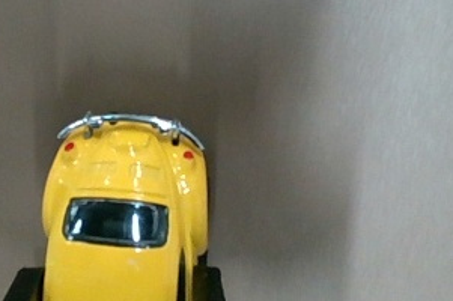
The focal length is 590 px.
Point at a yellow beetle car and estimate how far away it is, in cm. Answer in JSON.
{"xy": [124, 203], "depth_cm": 14.4}
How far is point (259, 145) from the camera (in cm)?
16.4
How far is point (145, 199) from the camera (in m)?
0.145
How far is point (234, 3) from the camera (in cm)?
16.0
